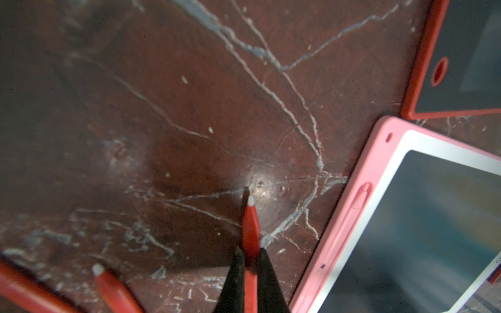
For the fingertips, which is closer: the pink tablet near <374, 168> or the stylus near <250, 224>? The stylus.
